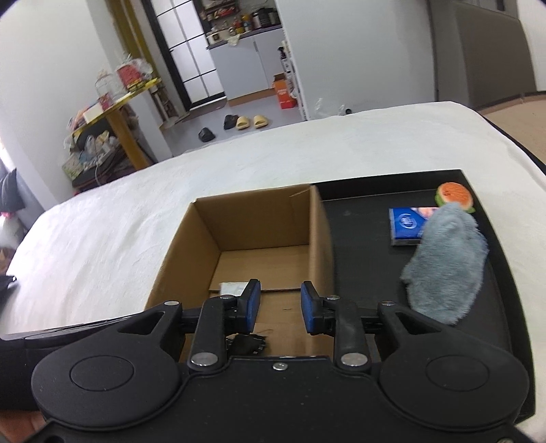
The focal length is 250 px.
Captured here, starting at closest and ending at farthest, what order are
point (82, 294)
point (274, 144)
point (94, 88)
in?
point (82, 294) → point (274, 144) → point (94, 88)

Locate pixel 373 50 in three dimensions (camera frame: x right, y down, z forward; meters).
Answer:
(0.555, -1.035, 1.170)

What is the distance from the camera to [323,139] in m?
0.548

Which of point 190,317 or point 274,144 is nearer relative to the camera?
point 190,317

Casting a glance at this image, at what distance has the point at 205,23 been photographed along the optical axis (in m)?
2.122

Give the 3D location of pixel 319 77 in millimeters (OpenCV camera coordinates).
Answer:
(236, -881, 1326)

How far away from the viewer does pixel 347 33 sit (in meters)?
1.123

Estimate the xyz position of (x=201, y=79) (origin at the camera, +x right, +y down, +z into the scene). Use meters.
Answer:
(-0.966, -1.803, 2.678)

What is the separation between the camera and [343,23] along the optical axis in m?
1.081

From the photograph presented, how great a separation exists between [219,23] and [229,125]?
144.7 centimetres

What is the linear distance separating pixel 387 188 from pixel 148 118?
5.928ft

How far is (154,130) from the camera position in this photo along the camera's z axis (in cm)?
164.6

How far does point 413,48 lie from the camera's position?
1.112m

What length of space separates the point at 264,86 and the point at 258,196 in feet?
8.284

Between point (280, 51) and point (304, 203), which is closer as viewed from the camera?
point (304, 203)

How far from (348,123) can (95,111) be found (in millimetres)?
940

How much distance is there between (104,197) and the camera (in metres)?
0.708

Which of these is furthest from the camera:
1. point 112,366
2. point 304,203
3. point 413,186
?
point 413,186

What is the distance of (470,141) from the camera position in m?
0.400

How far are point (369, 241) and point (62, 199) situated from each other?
5.637 feet

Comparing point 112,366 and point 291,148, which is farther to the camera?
point 291,148

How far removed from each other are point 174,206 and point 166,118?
2866mm

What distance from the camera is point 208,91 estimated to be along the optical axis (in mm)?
2792
